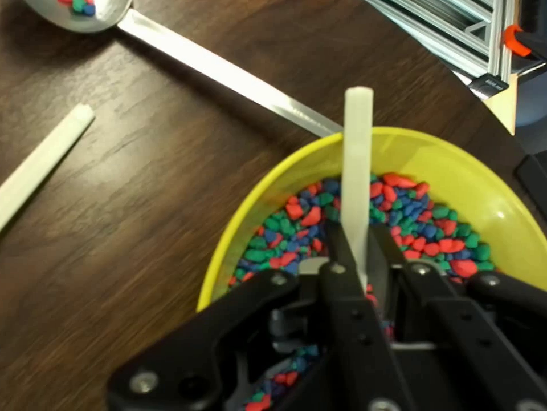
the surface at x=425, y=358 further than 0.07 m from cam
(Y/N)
Y

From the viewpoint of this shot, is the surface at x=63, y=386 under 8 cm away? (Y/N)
N

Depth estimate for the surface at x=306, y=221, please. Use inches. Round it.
8 in

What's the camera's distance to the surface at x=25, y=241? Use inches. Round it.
7 in

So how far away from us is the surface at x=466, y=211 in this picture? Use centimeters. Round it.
21 cm

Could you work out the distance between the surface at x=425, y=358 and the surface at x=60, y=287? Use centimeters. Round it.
15 cm

